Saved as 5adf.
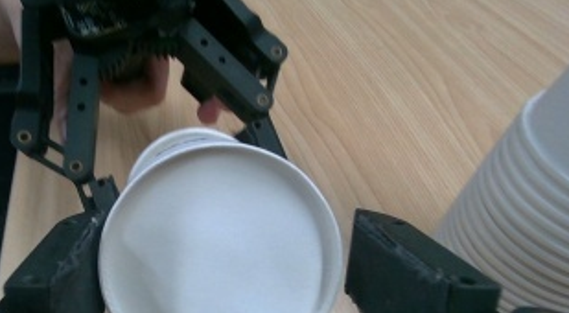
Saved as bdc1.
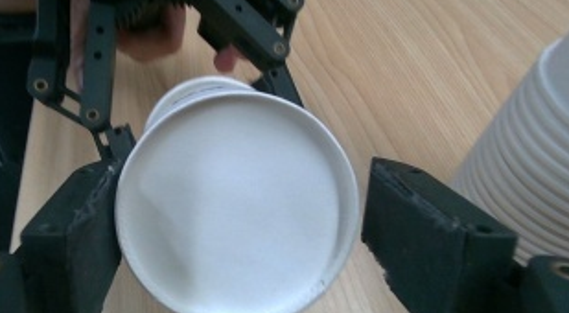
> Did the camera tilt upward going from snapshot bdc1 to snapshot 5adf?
Yes.
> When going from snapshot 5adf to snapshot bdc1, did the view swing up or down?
Down.
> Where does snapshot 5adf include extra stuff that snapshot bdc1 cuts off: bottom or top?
Top.
